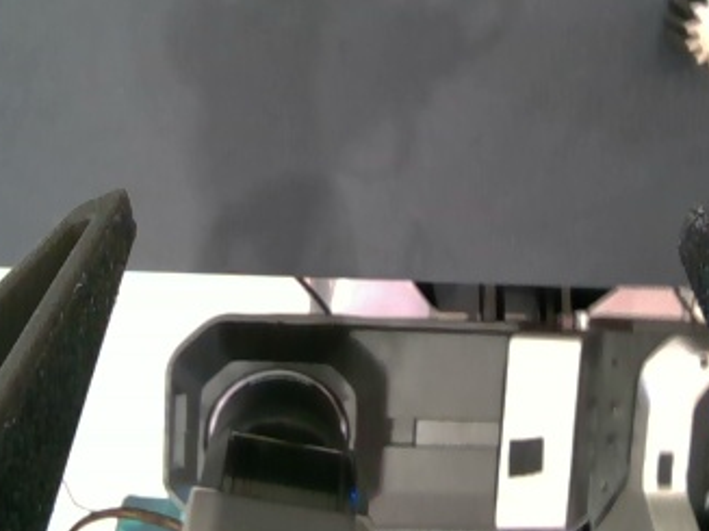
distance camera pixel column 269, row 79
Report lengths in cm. The camera is 34.1cm from pixel column 269, row 79.
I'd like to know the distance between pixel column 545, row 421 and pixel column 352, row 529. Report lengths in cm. I get 21.6cm.
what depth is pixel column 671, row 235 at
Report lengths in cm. I'd estimate 40.4cm.
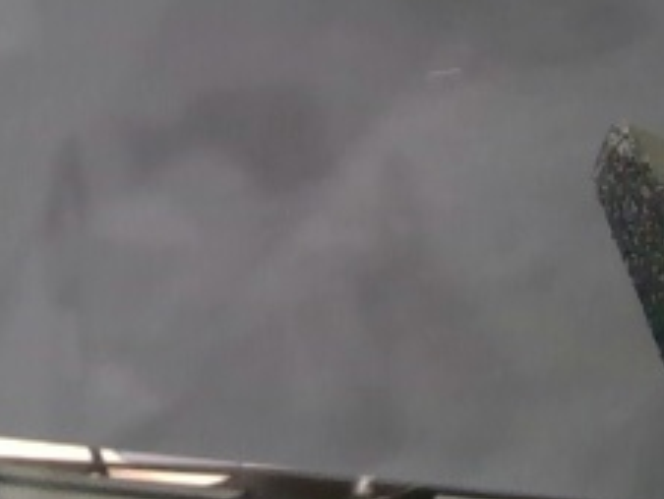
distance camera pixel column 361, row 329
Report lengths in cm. The camera is 34.4cm from pixel column 361, row 329.
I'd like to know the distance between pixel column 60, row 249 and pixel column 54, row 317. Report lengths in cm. I get 3.0cm.
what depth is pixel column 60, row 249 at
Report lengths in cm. I'd estimate 32.0cm.
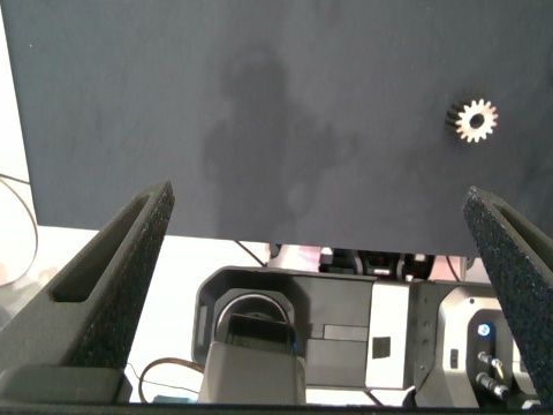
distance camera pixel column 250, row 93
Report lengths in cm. The camera is 37.1cm from pixel column 250, row 93.
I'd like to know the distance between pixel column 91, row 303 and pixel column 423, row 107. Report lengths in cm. I get 37.7cm.
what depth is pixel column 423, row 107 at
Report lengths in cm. I'd estimate 37.9cm.
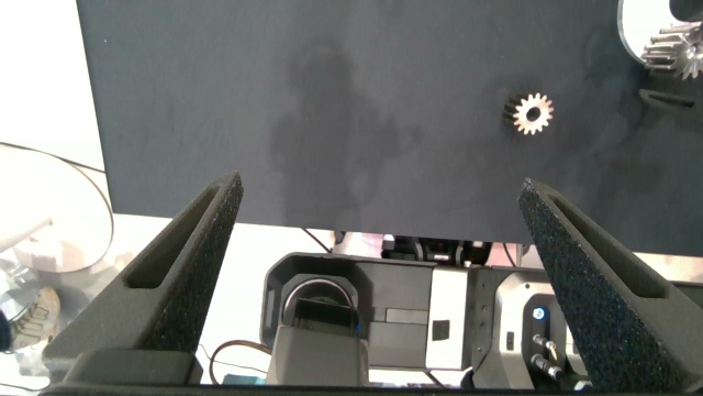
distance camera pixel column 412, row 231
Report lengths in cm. The camera is 43.8cm from pixel column 412, row 231.
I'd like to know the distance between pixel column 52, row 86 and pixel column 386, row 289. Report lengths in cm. I get 123.9cm.
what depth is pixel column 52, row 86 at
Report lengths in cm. I'd estimate 109.5cm.
